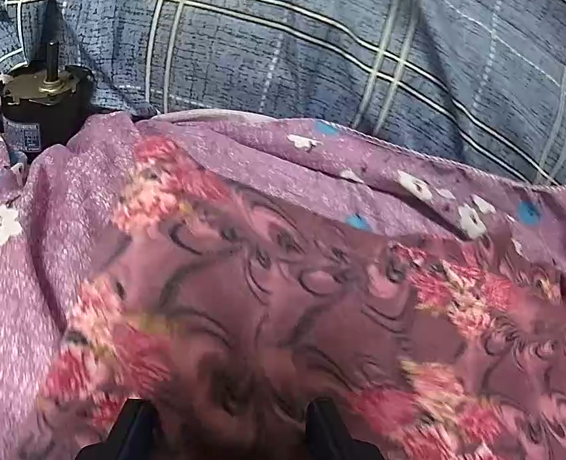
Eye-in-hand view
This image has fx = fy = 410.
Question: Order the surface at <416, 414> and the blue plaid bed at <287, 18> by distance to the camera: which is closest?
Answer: surface at <416, 414>

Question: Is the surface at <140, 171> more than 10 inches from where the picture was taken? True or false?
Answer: false

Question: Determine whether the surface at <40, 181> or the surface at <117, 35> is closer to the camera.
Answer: surface at <40, 181>

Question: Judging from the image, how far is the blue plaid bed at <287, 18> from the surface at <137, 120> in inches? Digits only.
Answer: 4.8

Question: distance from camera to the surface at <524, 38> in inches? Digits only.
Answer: 9.1

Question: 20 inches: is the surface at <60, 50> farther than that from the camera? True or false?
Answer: false

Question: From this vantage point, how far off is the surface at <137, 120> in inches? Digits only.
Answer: 10.5

